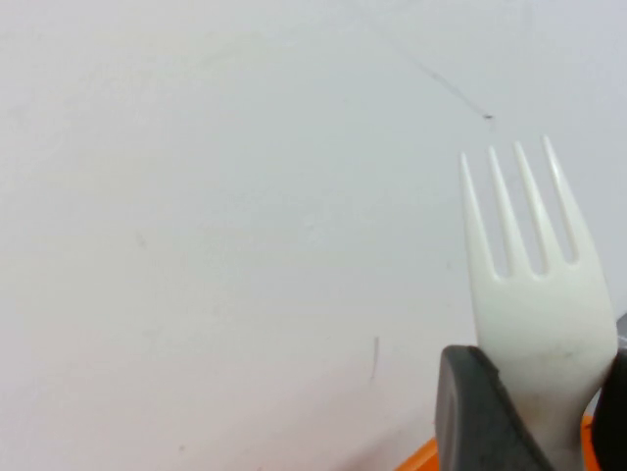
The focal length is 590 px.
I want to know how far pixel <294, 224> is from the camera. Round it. 30 cm
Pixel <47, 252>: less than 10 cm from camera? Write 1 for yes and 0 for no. 0
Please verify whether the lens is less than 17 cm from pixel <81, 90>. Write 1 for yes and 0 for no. 0
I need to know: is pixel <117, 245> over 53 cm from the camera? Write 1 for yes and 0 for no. 0
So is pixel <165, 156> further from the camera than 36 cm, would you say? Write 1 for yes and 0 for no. 0
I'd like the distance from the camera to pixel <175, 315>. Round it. 27 cm
